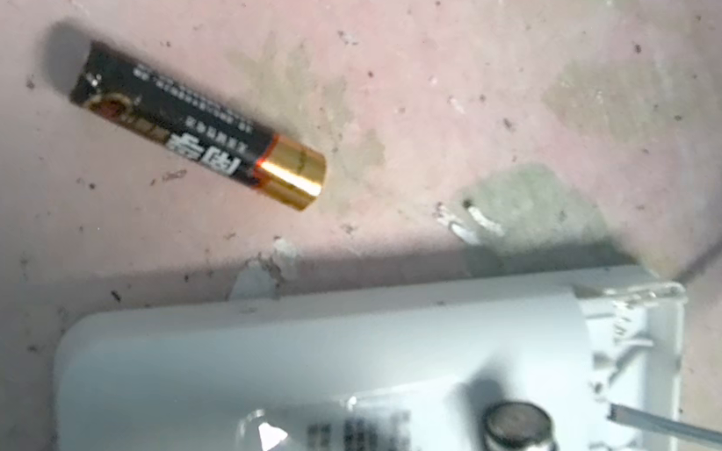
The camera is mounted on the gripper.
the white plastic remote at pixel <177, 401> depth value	8 centimeters.
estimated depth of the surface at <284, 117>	11 centimeters.
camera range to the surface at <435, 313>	10 centimeters.
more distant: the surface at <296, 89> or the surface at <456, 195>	The surface at <456, 195>.
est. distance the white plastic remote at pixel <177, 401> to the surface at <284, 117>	5 centimeters.
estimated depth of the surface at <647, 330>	14 centimeters.
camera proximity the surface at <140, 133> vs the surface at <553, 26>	The surface at <140, 133>.
